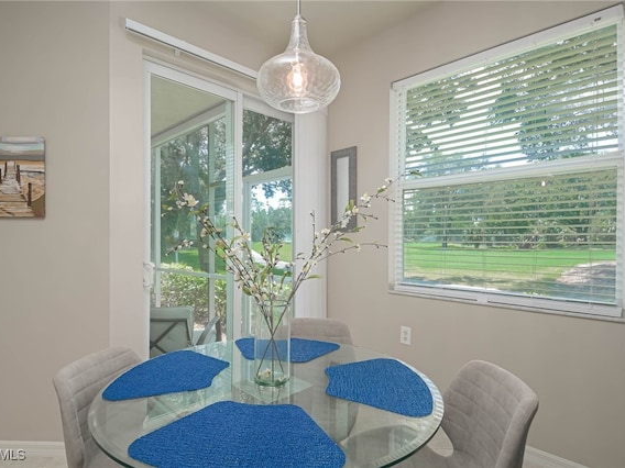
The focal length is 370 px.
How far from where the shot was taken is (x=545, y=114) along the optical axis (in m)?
2.12

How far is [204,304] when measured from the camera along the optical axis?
107 inches

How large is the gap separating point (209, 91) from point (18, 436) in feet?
8.19

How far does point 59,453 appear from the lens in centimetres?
208

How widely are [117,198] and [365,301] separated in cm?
192

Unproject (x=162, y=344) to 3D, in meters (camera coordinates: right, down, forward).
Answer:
(-1.01, 0.74, 2.46)

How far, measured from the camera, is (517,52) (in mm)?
2219

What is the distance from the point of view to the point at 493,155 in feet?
7.65

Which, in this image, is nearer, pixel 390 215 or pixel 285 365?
pixel 285 365

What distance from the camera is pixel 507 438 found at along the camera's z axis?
1012mm

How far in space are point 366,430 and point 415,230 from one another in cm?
191

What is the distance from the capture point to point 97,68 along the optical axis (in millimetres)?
2140

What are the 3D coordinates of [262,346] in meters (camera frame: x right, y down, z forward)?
(-0.18, 0.40, 1.30)

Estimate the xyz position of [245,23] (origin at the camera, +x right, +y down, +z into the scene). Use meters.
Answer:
(-0.49, -1.56, 2.72)

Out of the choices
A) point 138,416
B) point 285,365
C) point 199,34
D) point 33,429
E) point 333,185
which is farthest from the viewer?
point 333,185

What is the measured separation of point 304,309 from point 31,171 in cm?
210

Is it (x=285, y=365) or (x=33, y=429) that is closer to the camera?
(x=285, y=365)

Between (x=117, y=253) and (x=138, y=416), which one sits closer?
(x=138, y=416)

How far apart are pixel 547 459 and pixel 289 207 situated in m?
2.40

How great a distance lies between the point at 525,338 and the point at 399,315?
812 mm

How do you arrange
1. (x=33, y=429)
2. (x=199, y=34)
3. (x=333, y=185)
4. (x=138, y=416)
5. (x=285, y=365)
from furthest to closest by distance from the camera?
1. (x=333, y=185)
2. (x=199, y=34)
3. (x=33, y=429)
4. (x=285, y=365)
5. (x=138, y=416)

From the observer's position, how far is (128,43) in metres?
2.21

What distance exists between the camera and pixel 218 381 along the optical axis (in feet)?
4.25
